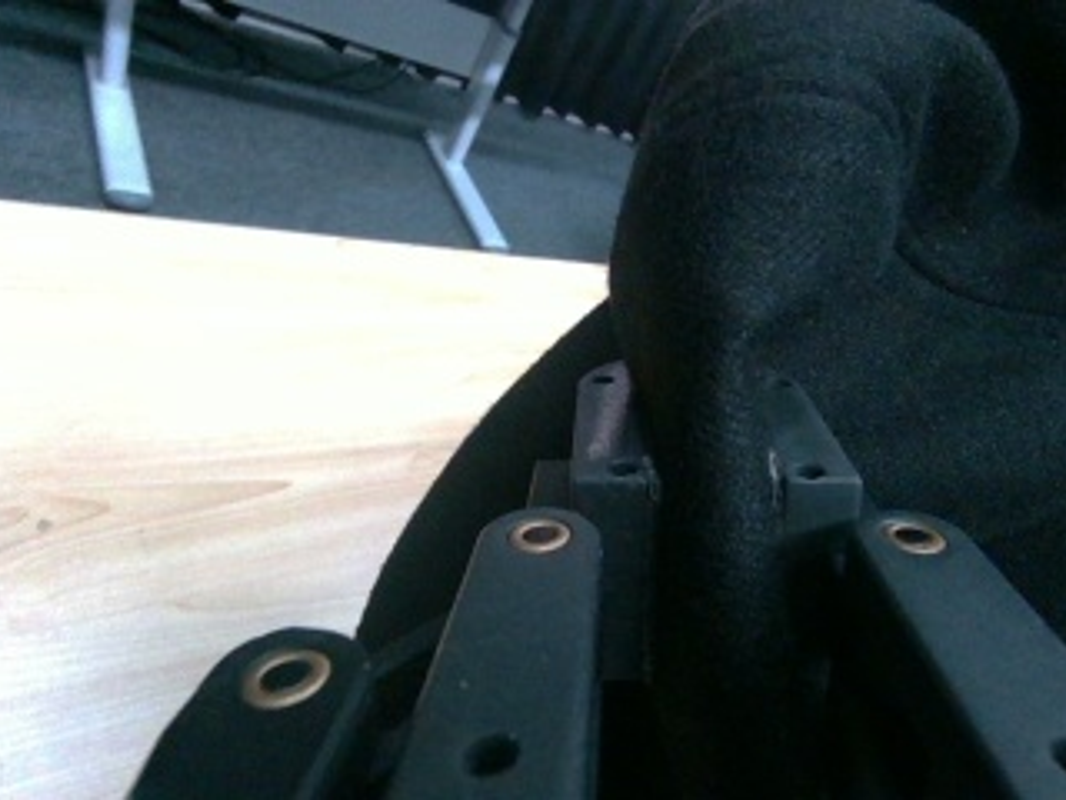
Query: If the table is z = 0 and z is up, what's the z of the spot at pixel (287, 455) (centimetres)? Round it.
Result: 0 centimetres
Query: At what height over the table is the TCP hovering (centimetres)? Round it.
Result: 23 centimetres
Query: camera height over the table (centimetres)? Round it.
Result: 30 centimetres
